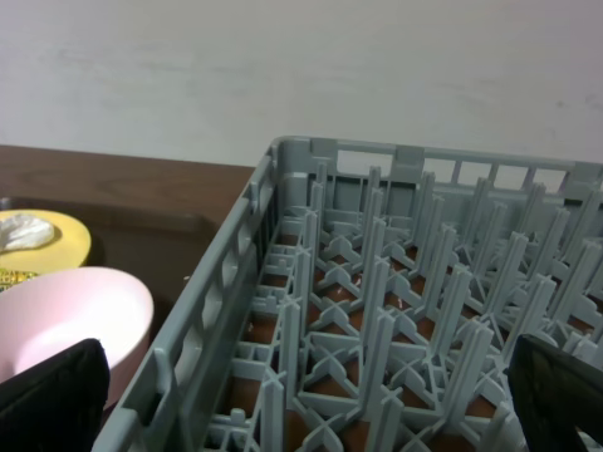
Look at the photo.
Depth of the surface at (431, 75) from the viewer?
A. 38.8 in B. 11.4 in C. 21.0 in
C
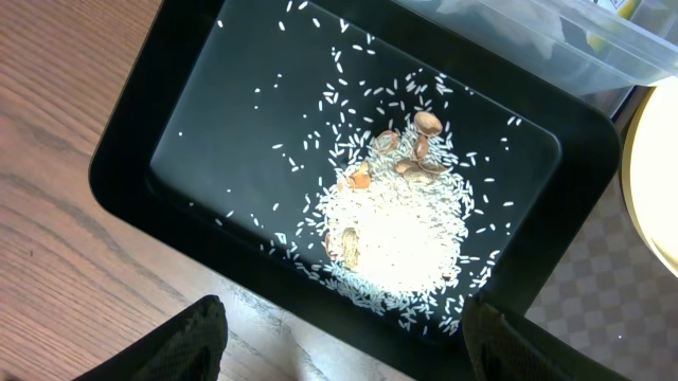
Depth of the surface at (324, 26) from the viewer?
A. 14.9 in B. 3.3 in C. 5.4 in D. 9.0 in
D
